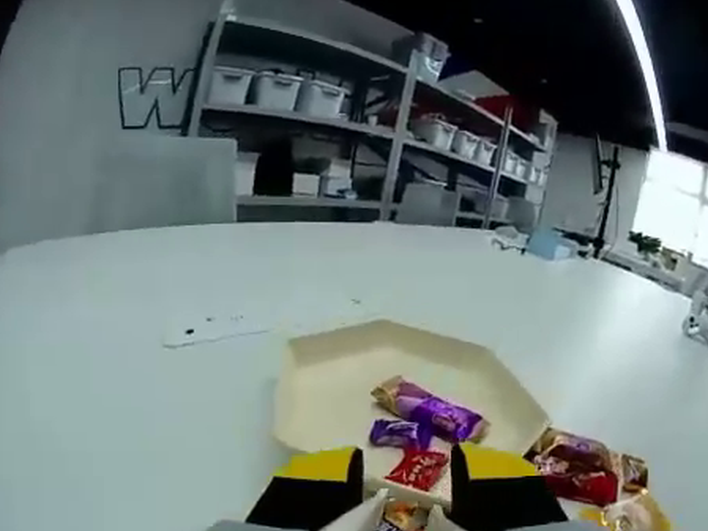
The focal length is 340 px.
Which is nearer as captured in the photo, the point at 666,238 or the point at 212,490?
the point at 212,490

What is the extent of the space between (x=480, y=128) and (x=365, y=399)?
373.0 centimetres

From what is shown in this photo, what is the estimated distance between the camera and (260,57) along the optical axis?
202.6 cm

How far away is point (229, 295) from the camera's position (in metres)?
0.422

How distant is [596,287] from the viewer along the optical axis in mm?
784

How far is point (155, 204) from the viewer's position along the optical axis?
82.7 cm

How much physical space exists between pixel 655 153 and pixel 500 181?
2941mm

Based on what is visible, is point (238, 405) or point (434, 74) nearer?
point (238, 405)

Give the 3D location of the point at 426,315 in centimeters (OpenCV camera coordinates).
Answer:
(9.8, 6.8, 44.0)

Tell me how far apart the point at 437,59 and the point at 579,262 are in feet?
6.947

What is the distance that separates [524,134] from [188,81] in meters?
3.395

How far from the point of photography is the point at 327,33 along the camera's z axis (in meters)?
2.281

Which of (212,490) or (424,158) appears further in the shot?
(424,158)

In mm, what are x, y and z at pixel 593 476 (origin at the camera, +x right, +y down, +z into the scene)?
(162, 145, 151)

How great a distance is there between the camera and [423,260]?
73.9 cm

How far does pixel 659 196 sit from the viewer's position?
11.121 feet

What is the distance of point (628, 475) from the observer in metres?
0.150

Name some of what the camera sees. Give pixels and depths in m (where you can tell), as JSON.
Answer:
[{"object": "cream hexagonal shallow tray", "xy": [314, 394], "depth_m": 0.246}, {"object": "round white table", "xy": [81, 410]}, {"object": "purple wrapped candy", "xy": [435, 410], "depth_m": 0.215}]
